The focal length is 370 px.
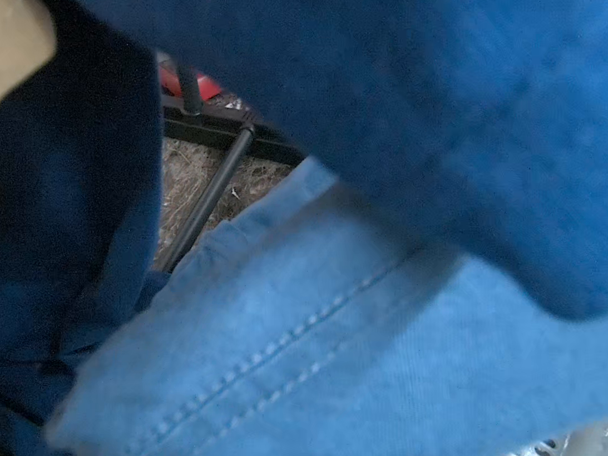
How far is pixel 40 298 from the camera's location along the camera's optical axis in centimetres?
21.1

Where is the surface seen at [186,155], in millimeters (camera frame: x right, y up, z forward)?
(-151, 85, 460)

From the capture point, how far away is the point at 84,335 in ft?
0.737

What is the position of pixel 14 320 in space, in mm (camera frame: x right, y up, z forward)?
(-185, -55, 209)

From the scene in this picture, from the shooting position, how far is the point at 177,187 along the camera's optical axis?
429 millimetres

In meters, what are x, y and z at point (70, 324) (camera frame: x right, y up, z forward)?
(-0.156, -0.060, 0.224)

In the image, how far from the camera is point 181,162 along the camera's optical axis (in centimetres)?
45.3

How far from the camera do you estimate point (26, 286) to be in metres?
0.203

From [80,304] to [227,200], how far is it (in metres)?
0.219

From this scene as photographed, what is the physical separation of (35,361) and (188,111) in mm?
315

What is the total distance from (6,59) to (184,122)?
415 mm

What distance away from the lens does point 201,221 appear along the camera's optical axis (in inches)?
14.28

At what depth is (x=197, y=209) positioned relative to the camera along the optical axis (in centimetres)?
36.6

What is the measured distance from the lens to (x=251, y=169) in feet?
1.460

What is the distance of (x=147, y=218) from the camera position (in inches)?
7.08
